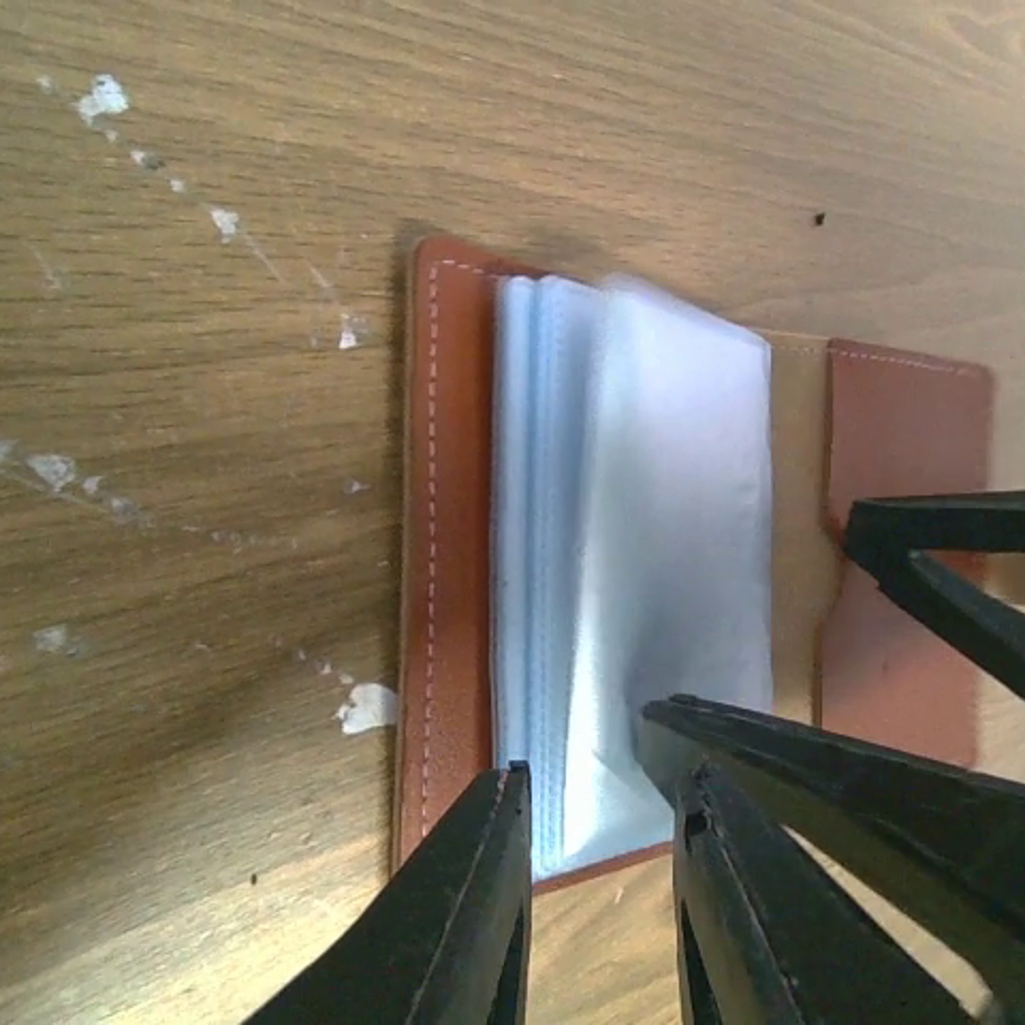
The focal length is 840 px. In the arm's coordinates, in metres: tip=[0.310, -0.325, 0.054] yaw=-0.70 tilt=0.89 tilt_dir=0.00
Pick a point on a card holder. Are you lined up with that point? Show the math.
Card holder: pixel (451, 534)
Going straight down, the gripper lands at: (417, 768)
Error right in the picture ≈ 0.004 m
Error up in the picture ≈ 0.035 m
Picture right, in the arm's axes = (cos(yaw), sin(yaw)) = (cos(-0.70), sin(-0.70)) = (0.765, -0.644)
Picture up, in the arm's axes = (-sin(yaw), cos(yaw)) = (0.644, 0.765)
Move = error right × picture right + error up × picture up = 0.004 × (0.765, -0.644) + 0.035 × (0.644, 0.765) = (0.026, 0.024) m
Target = tip + move = (0.310, -0.325) + (0.026, 0.024) = (0.336, -0.301) m
Length of the move = √(0.026² + 0.024²) = 0.035 m
Lined up (within 0.02 m)? 0.035 ≥ 0.02, so no
